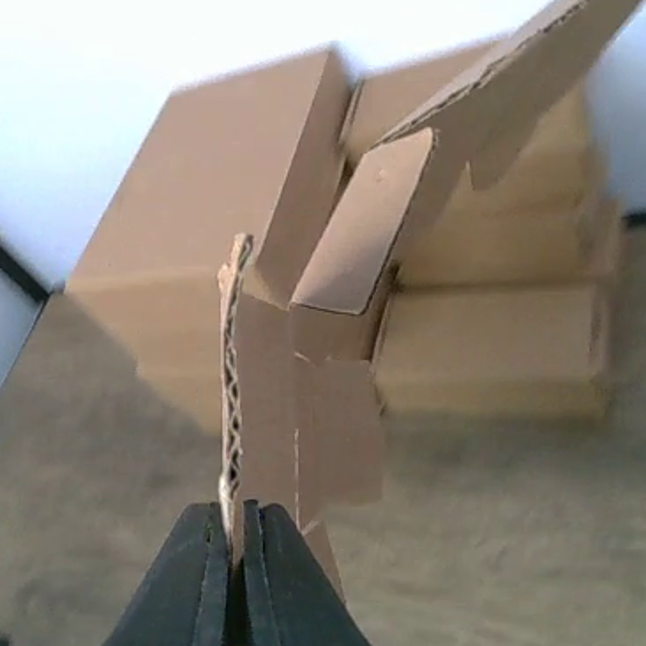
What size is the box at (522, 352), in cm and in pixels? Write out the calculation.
Actual size ~ 18.1 cm
Endpoints: (378, 352), (608, 352)
Size in pixels = 608 - 378 = 230 px
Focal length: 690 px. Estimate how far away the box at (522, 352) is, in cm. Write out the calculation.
Depth = focal length * actual size / size in pixels = 690 * 18.1 / 230 = 54.3 cm
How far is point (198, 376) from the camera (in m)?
0.617
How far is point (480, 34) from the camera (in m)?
0.570
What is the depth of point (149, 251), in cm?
54.0
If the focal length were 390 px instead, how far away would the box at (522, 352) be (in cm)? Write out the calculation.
Depth = focal length * actual size / size in pixels = 390 * 18.1 / 230 = 30.7 cm
